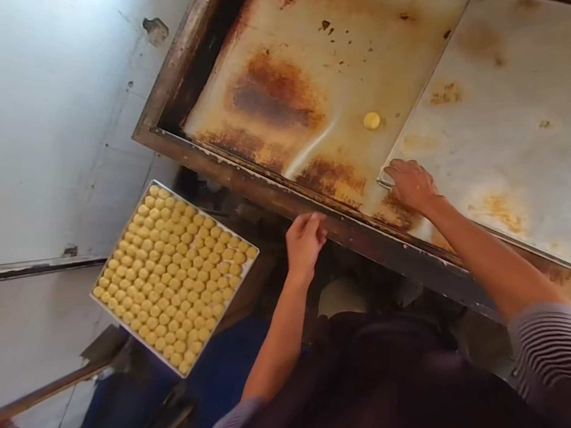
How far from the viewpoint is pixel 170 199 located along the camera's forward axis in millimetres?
1053

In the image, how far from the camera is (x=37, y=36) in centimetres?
86.0

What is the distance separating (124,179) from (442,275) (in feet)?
4.33

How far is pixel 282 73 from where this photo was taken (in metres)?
0.79

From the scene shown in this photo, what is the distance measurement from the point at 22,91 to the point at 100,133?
0.26 metres

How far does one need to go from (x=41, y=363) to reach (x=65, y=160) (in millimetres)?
1000

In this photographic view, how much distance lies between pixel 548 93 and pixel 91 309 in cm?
191.7

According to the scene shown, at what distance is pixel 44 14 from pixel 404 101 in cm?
104.8

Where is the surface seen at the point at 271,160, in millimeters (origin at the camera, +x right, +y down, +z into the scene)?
(-38, -151, 789)

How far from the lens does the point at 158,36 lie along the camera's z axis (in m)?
1.14

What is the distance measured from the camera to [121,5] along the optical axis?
3.228ft

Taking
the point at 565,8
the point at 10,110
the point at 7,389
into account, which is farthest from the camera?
the point at 7,389

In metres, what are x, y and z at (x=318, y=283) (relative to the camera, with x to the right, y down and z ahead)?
(0.170, 0.358, 1.435)

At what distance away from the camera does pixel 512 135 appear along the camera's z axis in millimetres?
598

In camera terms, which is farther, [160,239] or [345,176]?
[160,239]

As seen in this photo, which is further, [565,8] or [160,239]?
[160,239]

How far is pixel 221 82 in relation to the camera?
0.84 m

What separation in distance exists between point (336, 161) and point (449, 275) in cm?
37.6

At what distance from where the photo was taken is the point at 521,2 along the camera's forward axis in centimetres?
59.7

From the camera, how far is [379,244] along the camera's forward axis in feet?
2.05

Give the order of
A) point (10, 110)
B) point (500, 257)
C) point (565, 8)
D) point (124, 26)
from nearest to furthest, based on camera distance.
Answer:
1. point (500, 257)
2. point (565, 8)
3. point (10, 110)
4. point (124, 26)

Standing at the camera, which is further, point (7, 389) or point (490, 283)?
point (7, 389)

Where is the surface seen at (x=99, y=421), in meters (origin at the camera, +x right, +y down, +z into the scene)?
(-1.184, 1.330, 1.856)
